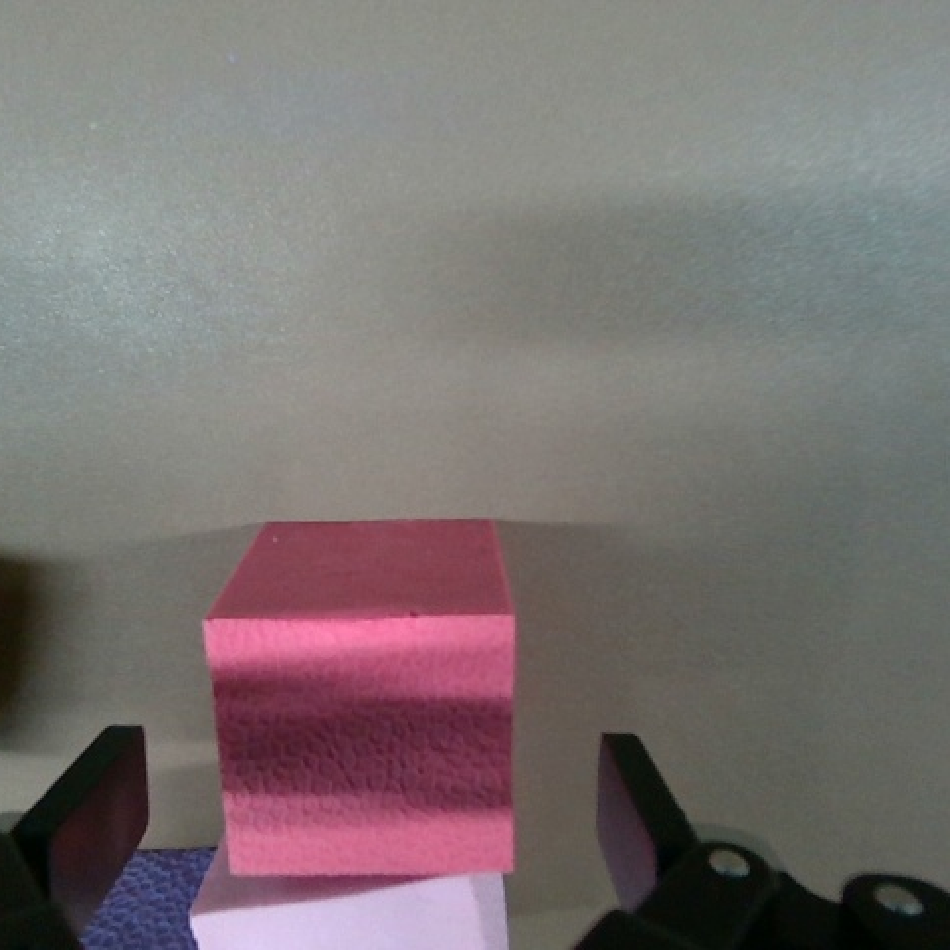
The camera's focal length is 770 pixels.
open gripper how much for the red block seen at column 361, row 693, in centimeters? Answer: Around 6.0 cm
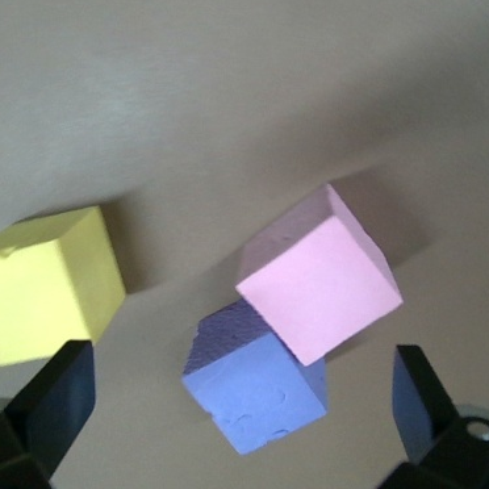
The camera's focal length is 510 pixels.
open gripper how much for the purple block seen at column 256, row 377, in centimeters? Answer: Around 8.4 cm
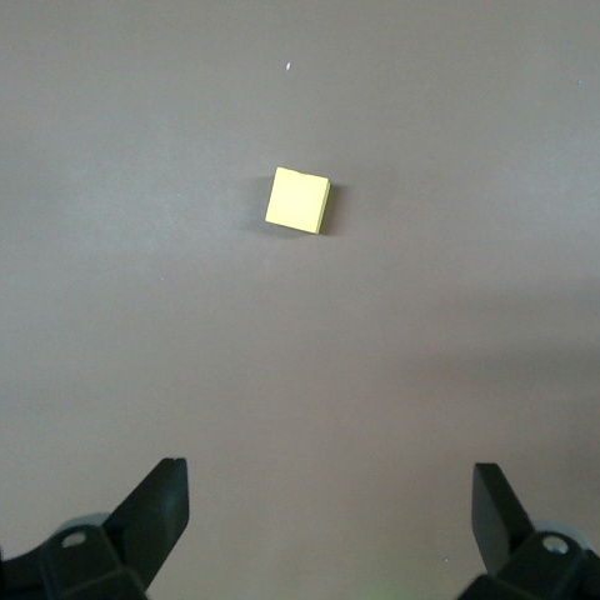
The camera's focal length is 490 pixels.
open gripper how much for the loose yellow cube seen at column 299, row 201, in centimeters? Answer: Around 6.3 cm
